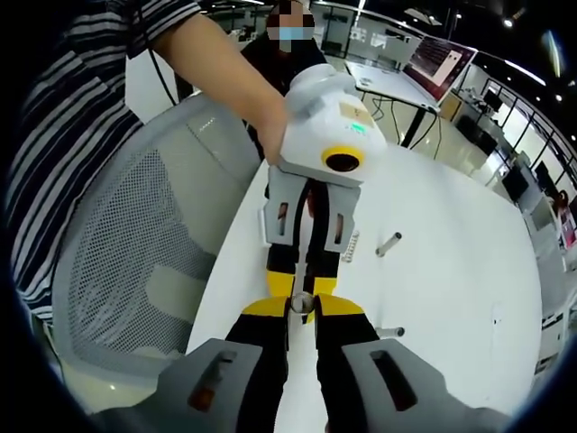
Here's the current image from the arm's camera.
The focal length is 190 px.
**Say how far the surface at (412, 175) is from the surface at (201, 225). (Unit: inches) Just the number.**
18.5

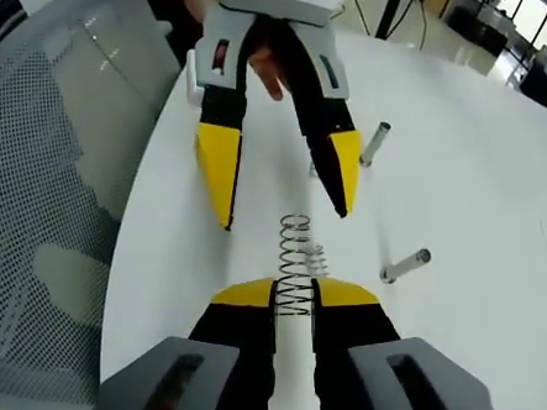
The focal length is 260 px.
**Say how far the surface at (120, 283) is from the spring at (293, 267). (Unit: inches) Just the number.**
5.6

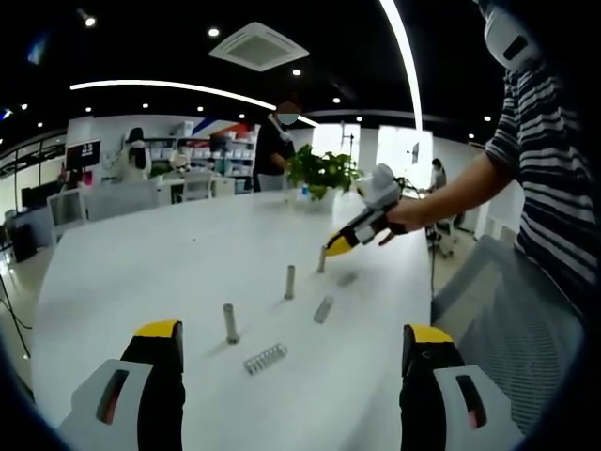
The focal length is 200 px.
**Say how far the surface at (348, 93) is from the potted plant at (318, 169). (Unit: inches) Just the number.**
157.4

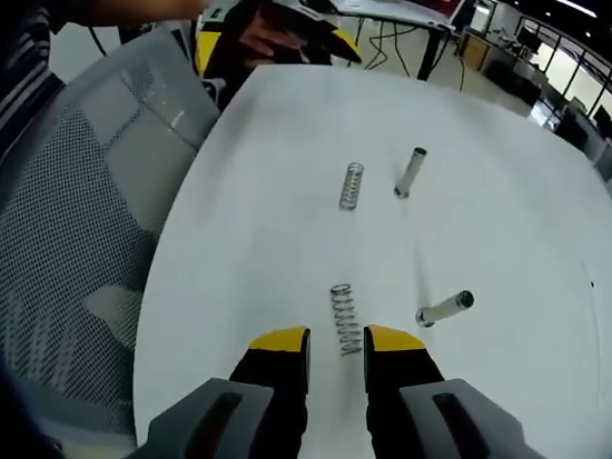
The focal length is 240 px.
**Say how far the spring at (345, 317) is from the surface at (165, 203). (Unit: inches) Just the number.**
9.0

